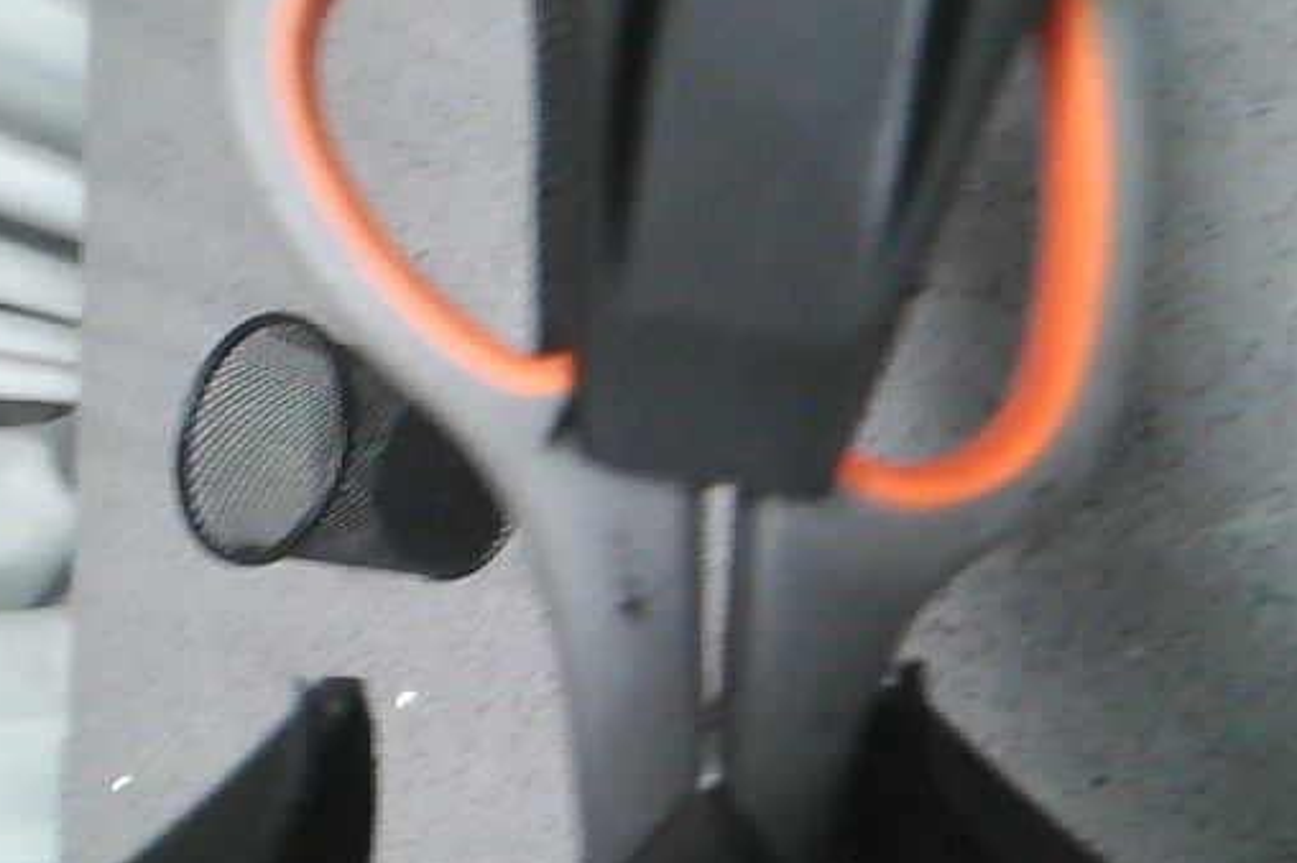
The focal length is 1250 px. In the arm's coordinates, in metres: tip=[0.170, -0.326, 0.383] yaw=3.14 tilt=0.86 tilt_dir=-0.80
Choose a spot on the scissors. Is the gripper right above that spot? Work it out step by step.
Scissors: pixel (711, 792)
Where the gripper would land: (1236, 739)
Offset right in the picture ≈ 0.014 m (as if seen from straight overhead; perspective puts the point's pixel left of the landing spot)
Offset up in the picture ≈ 0.000 m
Picture right, in the arm's axes = (cos(yaw), sin(yaw)) = (cos(3.14), sin(3.14)) = (-1.000, 0.002)
Picture up, in the arm's axes = (-sin(yaw), cos(yaw)) = (-0.002, -1.000)
Move = offset right × picture right + offset up × picture up = 0.014 × (-1.000, 0.002) + 0.000 × (-0.002, -1.000) = (-0.014, 0.000) m
New position = tip + move = (0.170, -0.326) + (-0.014, 0.000) = (0.156, -0.326) m
Length of the move = √((-0.014)² + 0.000²) = 0.014 m
Lined up (within 0.02 m)? 0.014 < 0.02, so yes
